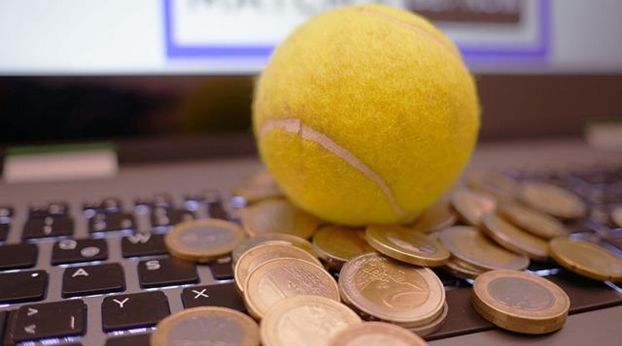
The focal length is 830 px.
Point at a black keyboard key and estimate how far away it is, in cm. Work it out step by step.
Location: (50, 320)
Edge pixels: (11, 327), (86, 314)
Size in the image = √((86 − 11)² + (327 − 314)²) = 76 px
True size ≈ 1.7 cm
Depth = focal length × true size ÷ size in the image = 830 × 1.7 ÷ 76 = 18.6 cm
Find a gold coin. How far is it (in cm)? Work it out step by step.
Location: (391, 289)
Edge pixels: (340, 275), (442, 304)
Size in the image = √((442 − 340)² + (304 − 275)²) = 106 px
True size ≈ 2.5 cm
Depth = focal length × true size ÷ size in the image = 830 × 2.5 ÷ 106 = 19.6 cm
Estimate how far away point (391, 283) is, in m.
0.202
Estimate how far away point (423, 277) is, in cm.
20.5
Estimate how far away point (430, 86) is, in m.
0.212
